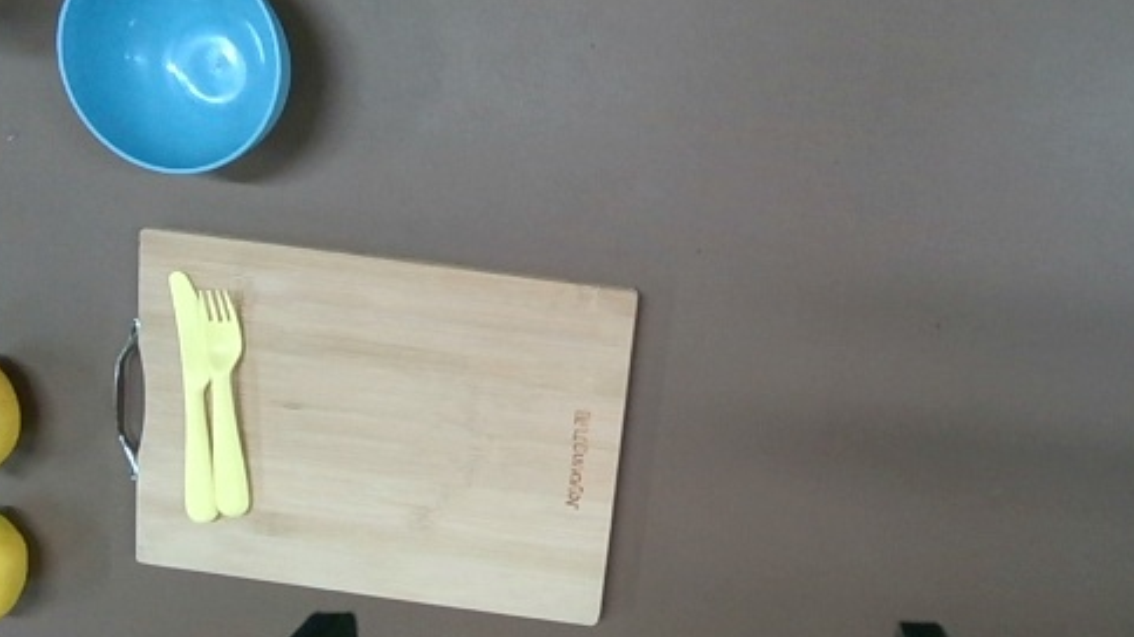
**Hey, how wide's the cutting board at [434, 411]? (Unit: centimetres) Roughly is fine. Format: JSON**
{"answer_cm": 32}

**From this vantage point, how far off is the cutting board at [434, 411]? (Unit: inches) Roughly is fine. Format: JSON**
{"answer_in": 24}

